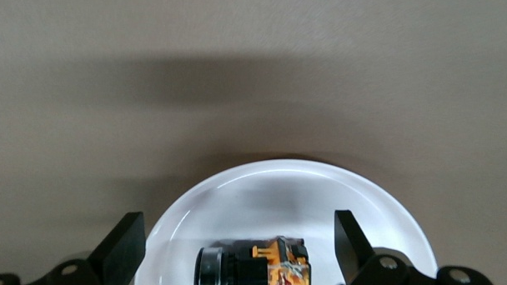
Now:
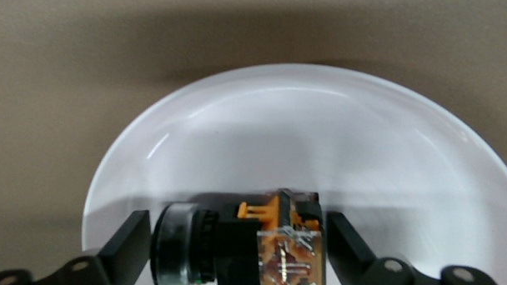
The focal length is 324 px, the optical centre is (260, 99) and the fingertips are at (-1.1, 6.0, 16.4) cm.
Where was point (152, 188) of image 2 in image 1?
[186, 236]
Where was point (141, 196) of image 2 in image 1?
[178, 242]
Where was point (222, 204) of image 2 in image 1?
[240, 247]
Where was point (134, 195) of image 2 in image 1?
[172, 241]
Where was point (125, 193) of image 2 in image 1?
[166, 240]
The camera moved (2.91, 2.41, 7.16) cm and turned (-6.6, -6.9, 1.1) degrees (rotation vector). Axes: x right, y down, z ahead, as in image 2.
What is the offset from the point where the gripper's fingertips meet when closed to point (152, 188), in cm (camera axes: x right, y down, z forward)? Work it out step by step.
Match in image 1: (186, 236)
Lens distortion: small
With the camera's turn undone = (186, 236) rotated by (6.6, 6.9, -1.1) degrees = (230, 193)
Parallax in x = 230 - 152 = 78 px
Pixels from centre = 230 - 260 = -30 px
Depth = (focal length · move right - pixels from centre · move ahead) / parallax = (324 · 2.91 - (-30) · 7.16) / 78 = (942.84 - (-214.8)) / 78 = 1157.64 / 78 = 14.8 cm
Right of the camera = (x - centre x) · depth / focal length = (152 - 260) · 14.8 / 324 = -4.9 cm
Down from the camera = (y - centre y) · depth / focal length = (188 - 99) · 14.8 / 324 = 4.1 cm
Offset = (right, down, depth) - fingertips = (-4.9, 4.1, 14.8) - (-1.1, 6.0, 16.4) = (-3.8, -1.9, -1.6) cm
Between the fingers? no
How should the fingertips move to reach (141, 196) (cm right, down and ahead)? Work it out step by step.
Match in image 1: (178, 242)
Lens distortion: small
With the camera's turn undone = (178, 242) rotated by (6.6, 6.9, -1.1) degrees = (223, 198)
Parallax in x = 223 - 141 = 82 px
Pixels from centre = 223 - 260 = -37 px
Depth = (focal length · move right - pixels from centre · move ahead) / parallax = (324 · 2.91 - (-37) · 7.16) / 82 = (942.84 - (-264.92)) / 82 = 1207.76 / 82 = 14.7 cm
Right of the camera = (x - centre x) · depth / focal length = (141 - 260) · 14.7 / 324 = -5.4 cm
Down from the camera = (y - centre y) · depth / focal length = (196 - 99) · 14.7 / 324 = 4.4 cm
Offset = (right, down, depth) - fingertips = (-5.4, 4.4, 14.7) - (-1.1, 6.0, 16.4) = (-4.3, -1.6, -1.7) cm
Between the fingers? maybe
